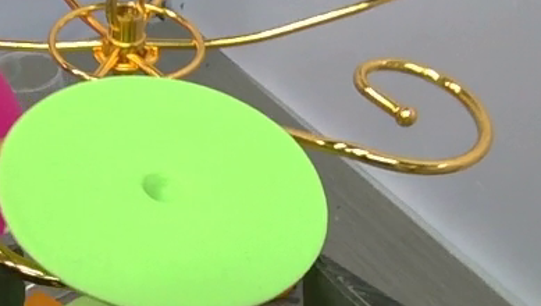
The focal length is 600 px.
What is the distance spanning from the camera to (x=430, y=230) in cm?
66.0

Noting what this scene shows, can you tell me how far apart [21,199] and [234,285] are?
48mm

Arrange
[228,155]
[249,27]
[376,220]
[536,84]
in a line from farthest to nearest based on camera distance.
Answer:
[249,27], [376,220], [536,84], [228,155]

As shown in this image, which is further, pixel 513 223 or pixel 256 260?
pixel 513 223

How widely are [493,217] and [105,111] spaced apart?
0.544 meters

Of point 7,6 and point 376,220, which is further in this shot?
point 7,6

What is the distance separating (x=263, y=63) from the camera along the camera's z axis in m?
0.817

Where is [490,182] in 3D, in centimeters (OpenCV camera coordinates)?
(20.5, 3.0, 61.5)

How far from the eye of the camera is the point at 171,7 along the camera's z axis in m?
0.942

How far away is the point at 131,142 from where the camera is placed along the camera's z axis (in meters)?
0.140

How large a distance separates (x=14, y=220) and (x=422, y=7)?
560 millimetres

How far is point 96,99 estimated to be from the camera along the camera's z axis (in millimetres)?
149

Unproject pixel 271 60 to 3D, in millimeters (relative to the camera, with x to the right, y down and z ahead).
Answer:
(-2, -119, 804)

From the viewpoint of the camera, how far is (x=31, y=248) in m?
0.111

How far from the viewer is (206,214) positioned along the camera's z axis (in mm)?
131

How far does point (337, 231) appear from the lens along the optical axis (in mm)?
630

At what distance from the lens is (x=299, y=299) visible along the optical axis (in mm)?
548

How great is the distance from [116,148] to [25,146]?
0.021 m

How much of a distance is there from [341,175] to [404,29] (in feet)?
0.551

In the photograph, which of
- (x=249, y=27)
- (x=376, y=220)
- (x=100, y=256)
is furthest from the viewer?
(x=249, y=27)

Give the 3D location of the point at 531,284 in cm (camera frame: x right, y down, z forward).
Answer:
(24.4, 12.6, 60.9)

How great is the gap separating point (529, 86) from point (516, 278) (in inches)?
7.39

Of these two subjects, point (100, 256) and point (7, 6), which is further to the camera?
point (7, 6)
